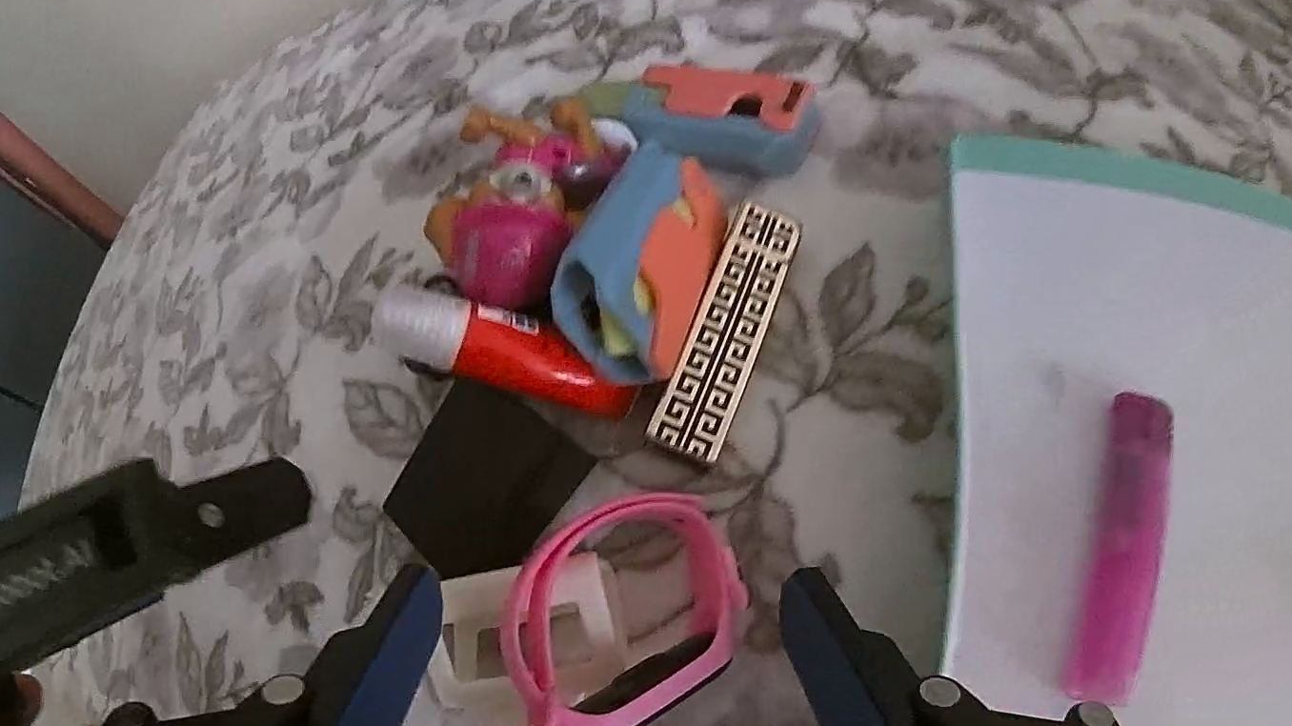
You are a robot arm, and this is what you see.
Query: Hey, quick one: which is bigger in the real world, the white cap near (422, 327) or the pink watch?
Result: the pink watch
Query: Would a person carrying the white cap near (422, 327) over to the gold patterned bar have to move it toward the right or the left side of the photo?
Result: right
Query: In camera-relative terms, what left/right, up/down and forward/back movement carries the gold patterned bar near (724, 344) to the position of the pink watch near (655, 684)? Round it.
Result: left 2 centimetres / down 8 centimetres / back 4 centimetres
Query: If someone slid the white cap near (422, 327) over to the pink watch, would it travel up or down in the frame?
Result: down
